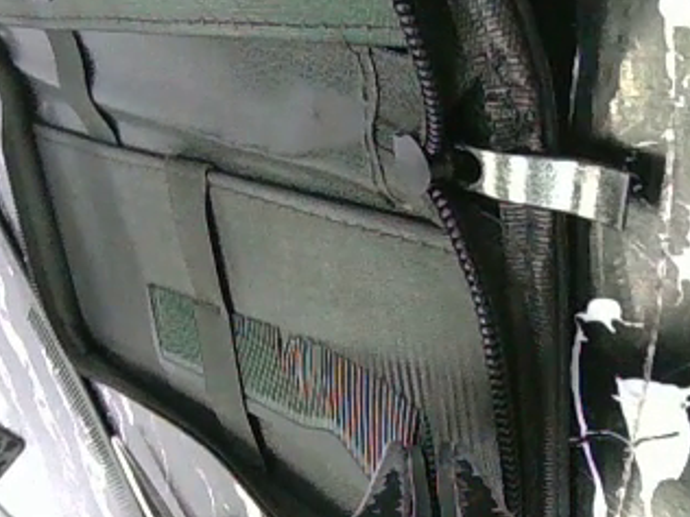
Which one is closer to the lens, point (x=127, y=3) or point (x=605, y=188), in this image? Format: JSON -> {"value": "point (x=605, y=188)"}
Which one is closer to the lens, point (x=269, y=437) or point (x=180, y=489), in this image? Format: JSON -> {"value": "point (x=269, y=437)"}
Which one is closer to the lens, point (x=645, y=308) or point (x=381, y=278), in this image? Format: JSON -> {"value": "point (x=645, y=308)"}
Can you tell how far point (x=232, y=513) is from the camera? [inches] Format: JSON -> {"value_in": 11.1}
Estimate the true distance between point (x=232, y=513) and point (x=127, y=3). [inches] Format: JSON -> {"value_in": 6.3}
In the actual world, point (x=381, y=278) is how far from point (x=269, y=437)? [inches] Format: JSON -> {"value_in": 3.3}
